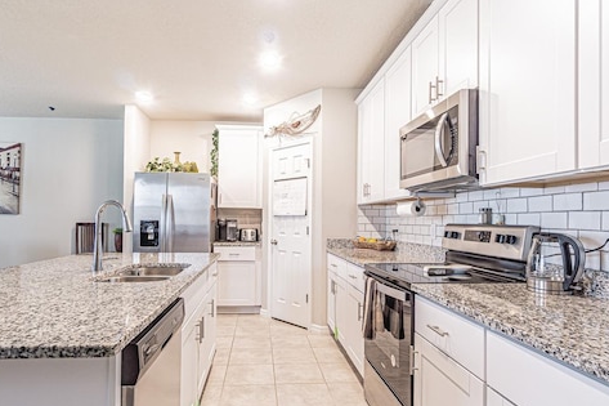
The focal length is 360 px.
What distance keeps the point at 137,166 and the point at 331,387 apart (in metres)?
3.62

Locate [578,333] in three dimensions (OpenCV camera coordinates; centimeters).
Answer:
(67, 32, 90)

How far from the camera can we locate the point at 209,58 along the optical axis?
3.23 metres

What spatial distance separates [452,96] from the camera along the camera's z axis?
1799 mm

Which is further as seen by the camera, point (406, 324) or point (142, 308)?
point (406, 324)

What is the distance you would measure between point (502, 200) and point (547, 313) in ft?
3.58

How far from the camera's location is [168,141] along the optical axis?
201 inches

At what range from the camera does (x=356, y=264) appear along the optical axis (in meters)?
2.52

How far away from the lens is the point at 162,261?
237cm

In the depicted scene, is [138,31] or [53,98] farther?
[53,98]

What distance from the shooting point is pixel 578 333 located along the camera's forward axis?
903 millimetres

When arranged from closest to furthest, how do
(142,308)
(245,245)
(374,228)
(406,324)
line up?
(142,308) → (406,324) → (374,228) → (245,245)

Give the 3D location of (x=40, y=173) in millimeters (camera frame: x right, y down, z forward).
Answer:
(-3764, -411, 4931)

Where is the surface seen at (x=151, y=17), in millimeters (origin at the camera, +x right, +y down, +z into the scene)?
(-1090, -1298, 2581)

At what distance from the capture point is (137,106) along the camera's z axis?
449cm

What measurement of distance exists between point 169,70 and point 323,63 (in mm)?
1463

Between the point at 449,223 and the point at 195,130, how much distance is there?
3856mm

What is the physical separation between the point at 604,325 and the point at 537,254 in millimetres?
527

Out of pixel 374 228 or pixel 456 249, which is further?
pixel 374 228

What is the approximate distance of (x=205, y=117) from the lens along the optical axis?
16.4 ft

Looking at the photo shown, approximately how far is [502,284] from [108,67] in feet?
11.9

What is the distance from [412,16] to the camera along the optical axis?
2.66 metres

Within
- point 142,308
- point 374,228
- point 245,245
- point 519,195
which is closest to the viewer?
point 142,308
